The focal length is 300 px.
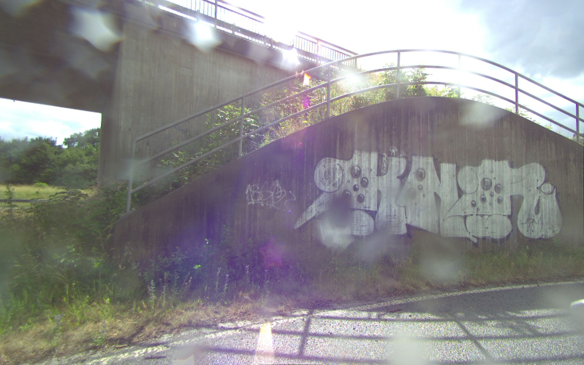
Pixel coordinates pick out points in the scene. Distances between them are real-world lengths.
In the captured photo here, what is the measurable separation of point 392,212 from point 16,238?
7295mm

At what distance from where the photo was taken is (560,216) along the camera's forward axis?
311 inches

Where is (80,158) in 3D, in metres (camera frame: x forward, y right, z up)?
(54.19, -38.76, 4.48)

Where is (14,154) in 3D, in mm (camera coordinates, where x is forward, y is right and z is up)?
(54329, -50685, 5205)

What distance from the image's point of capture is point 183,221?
5189mm

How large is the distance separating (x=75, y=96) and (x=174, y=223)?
12407 millimetres

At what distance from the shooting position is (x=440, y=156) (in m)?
7.35

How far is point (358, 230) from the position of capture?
260 inches

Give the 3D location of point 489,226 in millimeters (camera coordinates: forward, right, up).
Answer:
(7559, 4939, -1008)

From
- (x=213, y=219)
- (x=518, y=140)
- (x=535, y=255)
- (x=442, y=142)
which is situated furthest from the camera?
(x=518, y=140)

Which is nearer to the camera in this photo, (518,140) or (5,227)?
(5,227)

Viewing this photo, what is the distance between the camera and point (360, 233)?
6.65 m

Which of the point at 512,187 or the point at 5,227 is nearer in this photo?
the point at 5,227

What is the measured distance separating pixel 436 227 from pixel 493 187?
193 centimetres

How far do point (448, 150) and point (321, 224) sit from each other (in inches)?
150

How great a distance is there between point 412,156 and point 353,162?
1620 mm

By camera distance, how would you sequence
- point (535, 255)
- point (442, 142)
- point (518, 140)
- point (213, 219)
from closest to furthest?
point (213, 219), point (535, 255), point (442, 142), point (518, 140)

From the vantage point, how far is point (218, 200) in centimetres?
548

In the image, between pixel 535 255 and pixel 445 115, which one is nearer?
pixel 535 255

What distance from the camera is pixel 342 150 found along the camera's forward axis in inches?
259

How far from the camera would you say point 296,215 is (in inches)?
241

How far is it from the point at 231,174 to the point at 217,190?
39 centimetres

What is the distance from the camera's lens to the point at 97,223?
521 cm
